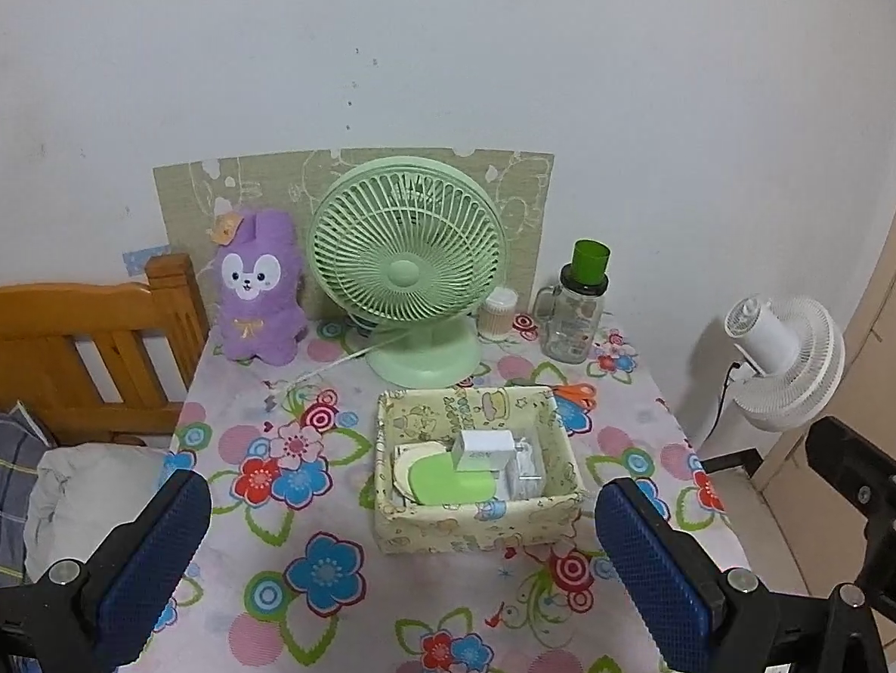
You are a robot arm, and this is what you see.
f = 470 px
Query: How far is the green fan @ (409, 247) from where the picture was taken? Roughly is fine.
Result: 46 cm
Query: will need to grip the green fan @ (409, 247), how wide is it
Roughly is fine.
Result: 21 cm
Query: I need the actual distance from the green fan @ (409, 247) to the yellow patterned box @ (409, 414), not the on-screen one. Roughly is fine.
Result: 19 cm
